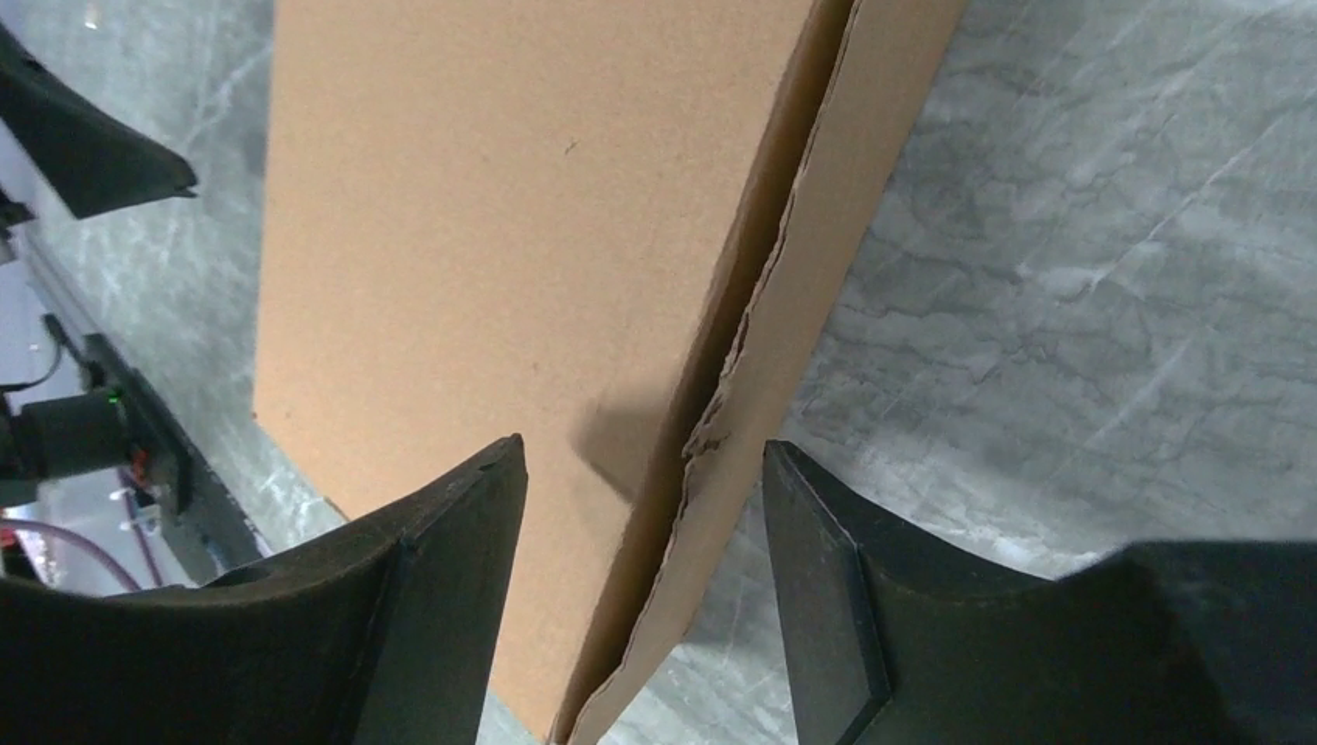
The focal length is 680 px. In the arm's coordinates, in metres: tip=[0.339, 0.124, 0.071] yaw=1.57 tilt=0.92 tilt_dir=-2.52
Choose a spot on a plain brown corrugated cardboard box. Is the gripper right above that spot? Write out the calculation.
Plain brown corrugated cardboard box: pixel (578, 174)
Spot straight below the gripper: (644, 453)
Gap right in the picture ~ -0.015 m
Gap up in the picture ~ 0.060 m
Picture right, in the arm's axes = (cos(yaw), sin(yaw)) = (cos(1.57), sin(1.57)) = (0.001, 1.000)
Picture up, in the arm's axes = (-sin(yaw), cos(yaw)) = (-1.000, 0.001)
Move = gap right * picture right + gap up * picture up = -0.015 * (0.001, 1.000) + 0.060 * (-1.000, 0.001) = (-0.060, -0.015) m
Goal = tip + move = (0.339, 0.124) + (-0.060, -0.015) = (0.279, 0.109) m
Distance to move = sqrt((-0.060)**2 + (-0.015)**2) = 0.062 m
Lined up (within 0.02 m)? 0.062 >= 0.02, so no
